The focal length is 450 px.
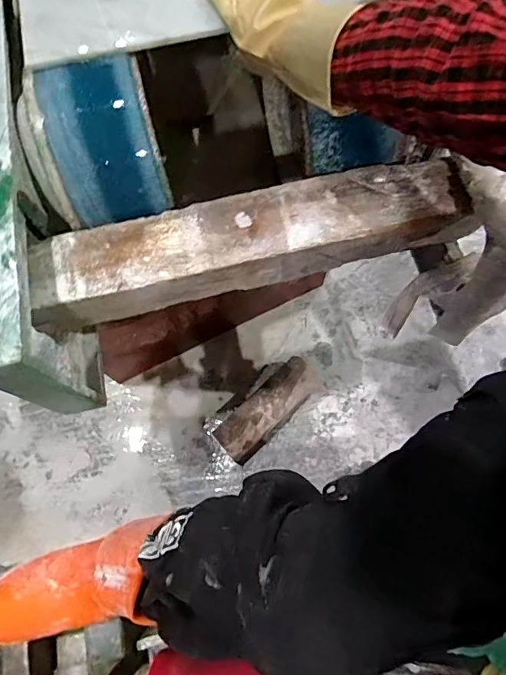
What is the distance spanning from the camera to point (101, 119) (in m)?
0.522

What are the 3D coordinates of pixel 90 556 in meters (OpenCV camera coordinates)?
(-0.201, 0.270, 0.557)

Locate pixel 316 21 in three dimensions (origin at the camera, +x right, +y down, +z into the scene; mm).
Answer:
(60, -300, 429)

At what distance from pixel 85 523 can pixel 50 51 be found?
0.928m

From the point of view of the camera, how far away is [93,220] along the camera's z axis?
0.569 meters

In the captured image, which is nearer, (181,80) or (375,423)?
(375,423)

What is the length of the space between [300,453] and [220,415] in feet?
0.700

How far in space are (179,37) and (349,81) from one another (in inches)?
9.78

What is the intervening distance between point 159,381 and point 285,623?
91.5 centimetres

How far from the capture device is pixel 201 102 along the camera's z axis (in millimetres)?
1334

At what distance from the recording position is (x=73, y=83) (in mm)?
513

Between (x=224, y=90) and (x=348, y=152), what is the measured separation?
88.7cm

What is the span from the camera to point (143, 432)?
109.6cm

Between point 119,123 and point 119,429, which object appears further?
point 119,429

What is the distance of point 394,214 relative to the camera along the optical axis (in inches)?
22.20

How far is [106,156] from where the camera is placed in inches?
20.96

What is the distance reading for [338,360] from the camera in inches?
44.88

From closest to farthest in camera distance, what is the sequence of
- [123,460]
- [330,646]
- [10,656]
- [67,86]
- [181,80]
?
[330,646] < [67,86] < [10,656] < [123,460] < [181,80]

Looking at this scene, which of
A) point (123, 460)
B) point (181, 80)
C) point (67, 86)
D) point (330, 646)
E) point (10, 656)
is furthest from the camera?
point (181, 80)

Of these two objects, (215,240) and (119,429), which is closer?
(215,240)

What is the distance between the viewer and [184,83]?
1.268 meters

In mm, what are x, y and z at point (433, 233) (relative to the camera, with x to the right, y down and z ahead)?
(239, -137, 596)

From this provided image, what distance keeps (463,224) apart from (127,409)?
2.791 feet
